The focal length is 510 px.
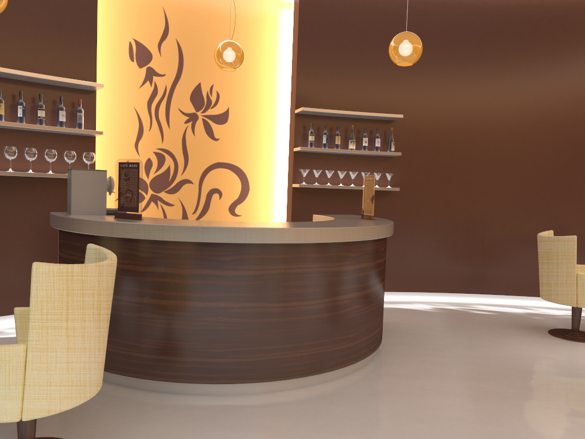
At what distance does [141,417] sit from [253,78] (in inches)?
184

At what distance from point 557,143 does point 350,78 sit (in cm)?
270

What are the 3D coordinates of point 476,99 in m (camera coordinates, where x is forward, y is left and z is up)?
(6.31, -2.29, 1.49)

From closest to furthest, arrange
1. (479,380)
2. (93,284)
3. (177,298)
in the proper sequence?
(93,284) → (177,298) → (479,380)

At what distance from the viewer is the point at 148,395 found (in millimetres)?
3229

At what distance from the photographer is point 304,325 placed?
11.1 ft

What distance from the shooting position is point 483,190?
6.38m

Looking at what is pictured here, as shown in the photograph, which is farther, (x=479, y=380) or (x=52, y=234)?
(x=52, y=234)

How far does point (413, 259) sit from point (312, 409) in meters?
3.64

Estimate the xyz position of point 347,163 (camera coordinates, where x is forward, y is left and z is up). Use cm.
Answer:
(619, -67, 69)

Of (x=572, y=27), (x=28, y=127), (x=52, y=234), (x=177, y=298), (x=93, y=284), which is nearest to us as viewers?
(x=93, y=284)

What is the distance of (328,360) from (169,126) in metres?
3.75

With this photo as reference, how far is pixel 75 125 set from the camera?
15.7ft

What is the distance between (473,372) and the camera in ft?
12.7

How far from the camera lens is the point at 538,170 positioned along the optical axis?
6.32 m

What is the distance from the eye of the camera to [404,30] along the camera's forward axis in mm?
6208

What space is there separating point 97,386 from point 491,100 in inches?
223

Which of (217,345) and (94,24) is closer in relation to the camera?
(217,345)

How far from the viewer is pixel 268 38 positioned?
6.57 m

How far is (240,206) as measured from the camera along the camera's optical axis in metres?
6.56

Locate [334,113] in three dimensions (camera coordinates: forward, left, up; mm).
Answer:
(5876, -487, 1229)

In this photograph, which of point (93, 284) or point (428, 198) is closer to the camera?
point (93, 284)

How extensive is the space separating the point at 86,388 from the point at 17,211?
2.95m
